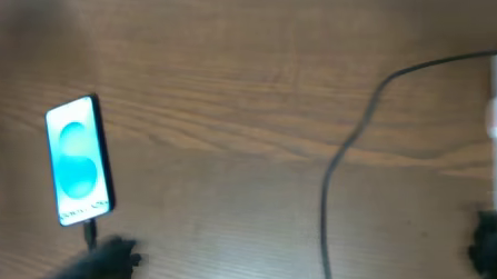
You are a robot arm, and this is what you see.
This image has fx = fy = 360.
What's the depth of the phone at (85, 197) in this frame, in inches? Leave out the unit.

17.5

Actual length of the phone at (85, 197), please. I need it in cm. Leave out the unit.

15.6

